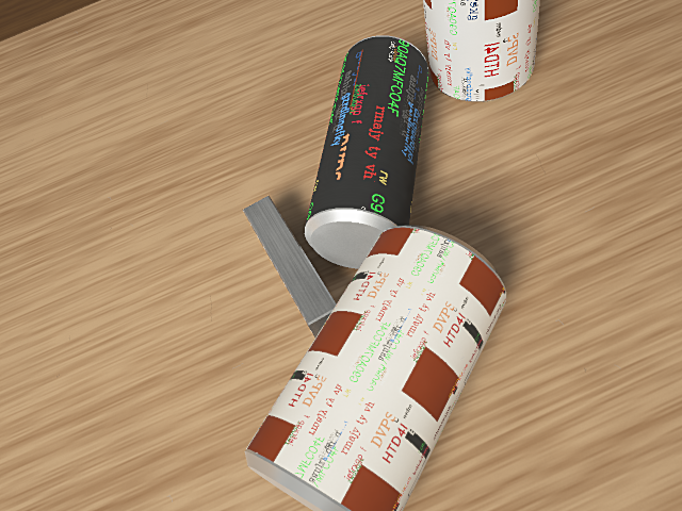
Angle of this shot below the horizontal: 56 degrees
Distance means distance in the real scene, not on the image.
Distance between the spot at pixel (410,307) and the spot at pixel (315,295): 0.07 meters
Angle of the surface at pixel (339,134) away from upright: 62 degrees
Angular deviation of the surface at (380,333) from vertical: 87 degrees
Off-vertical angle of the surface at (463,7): 0 degrees
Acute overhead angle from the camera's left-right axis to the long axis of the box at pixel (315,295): 62 degrees
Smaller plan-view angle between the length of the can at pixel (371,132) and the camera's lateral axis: 80 degrees
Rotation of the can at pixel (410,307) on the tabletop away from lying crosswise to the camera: 59 degrees
